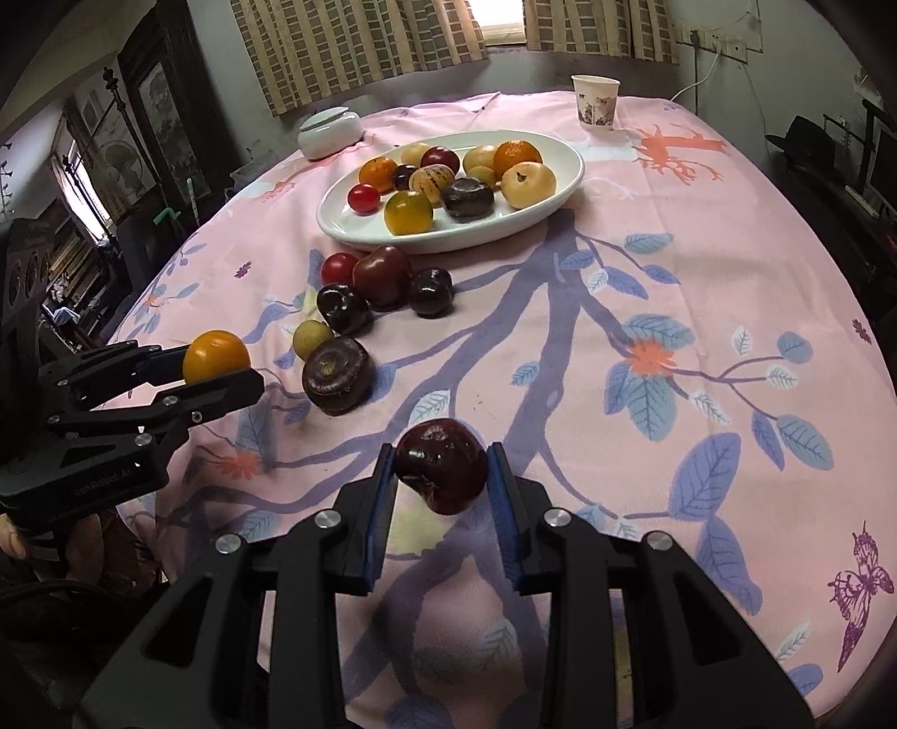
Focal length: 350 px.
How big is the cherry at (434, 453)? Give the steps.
True span ≈ 3.1 cm
Opposite edges: (409, 429), (477, 496)
Span in the image = √((477 - 409)² + (496 - 429)²) = 95 px
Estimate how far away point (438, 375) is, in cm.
18.5
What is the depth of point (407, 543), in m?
0.129
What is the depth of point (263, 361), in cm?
22.4
